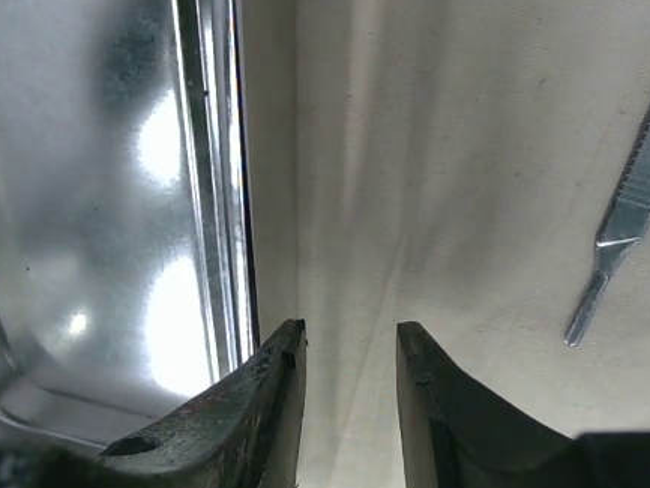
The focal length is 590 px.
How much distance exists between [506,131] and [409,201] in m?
0.029

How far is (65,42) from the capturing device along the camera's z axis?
153mm

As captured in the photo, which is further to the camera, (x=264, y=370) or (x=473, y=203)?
(x=473, y=203)

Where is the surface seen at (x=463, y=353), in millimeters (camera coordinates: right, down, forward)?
(39, 31, 162)

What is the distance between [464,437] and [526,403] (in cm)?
10.0

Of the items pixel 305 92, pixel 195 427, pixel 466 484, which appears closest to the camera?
pixel 466 484

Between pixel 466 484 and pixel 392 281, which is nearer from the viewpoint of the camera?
pixel 466 484

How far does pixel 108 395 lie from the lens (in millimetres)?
225

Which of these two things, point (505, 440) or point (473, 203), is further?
point (473, 203)

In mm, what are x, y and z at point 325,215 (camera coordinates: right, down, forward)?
(0, -7, 154)

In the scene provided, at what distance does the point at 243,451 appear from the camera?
0.073 metres

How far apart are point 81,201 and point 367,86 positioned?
97 mm

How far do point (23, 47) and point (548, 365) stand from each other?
0.533 feet

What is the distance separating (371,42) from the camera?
12.7 centimetres

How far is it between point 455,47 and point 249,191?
57 millimetres

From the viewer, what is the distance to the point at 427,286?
15.5cm

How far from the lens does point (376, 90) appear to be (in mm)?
132

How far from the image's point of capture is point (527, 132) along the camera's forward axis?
0.412ft

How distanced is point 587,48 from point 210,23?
0.081m

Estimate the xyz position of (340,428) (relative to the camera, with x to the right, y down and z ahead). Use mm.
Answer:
(5, 61, 195)

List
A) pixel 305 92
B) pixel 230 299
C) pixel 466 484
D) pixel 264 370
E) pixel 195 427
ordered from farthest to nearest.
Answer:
pixel 230 299 > pixel 305 92 > pixel 264 370 > pixel 195 427 > pixel 466 484

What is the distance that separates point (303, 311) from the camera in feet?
0.567

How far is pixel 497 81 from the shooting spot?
0.402 feet
